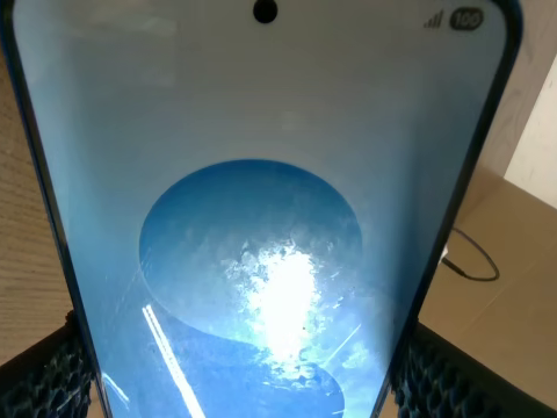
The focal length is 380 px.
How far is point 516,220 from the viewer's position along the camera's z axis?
95.9 centimetres

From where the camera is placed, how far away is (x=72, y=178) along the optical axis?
0.072 m

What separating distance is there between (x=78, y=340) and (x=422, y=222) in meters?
0.080

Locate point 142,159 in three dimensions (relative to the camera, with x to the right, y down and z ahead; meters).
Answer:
(-0.027, -0.010, 0.073)

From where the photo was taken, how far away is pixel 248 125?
0.073 meters

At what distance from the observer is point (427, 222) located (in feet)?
0.269

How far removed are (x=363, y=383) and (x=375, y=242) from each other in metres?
0.040

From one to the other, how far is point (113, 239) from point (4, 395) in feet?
0.107

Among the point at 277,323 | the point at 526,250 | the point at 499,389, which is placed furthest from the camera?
the point at 526,250

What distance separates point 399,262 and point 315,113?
38mm

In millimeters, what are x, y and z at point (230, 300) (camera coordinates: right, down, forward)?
(-11, 21, 87)

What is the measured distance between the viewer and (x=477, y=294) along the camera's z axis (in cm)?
96.2

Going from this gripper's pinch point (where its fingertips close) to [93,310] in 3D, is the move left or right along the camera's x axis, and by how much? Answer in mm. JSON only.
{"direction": "left", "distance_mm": 33}

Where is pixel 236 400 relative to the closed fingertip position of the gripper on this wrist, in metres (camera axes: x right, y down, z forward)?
(-0.003, 0.017, 0.005)

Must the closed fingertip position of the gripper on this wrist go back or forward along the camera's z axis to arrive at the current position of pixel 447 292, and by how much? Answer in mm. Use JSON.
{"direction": "forward", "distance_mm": 897}

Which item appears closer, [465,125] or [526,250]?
[465,125]

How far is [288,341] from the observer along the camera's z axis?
92mm

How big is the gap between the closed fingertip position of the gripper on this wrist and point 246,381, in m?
0.011

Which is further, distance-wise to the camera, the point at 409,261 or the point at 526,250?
the point at 526,250

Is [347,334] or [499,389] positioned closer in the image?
[499,389]

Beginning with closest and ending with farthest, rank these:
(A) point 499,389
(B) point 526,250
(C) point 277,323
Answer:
(A) point 499,389, (C) point 277,323, (B) point 526,250

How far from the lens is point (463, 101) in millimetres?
72

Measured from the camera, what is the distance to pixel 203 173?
0.075 metres

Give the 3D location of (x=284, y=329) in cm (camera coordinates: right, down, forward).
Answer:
(0.1, 2.9, 9.1)

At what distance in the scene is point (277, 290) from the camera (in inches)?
3.40
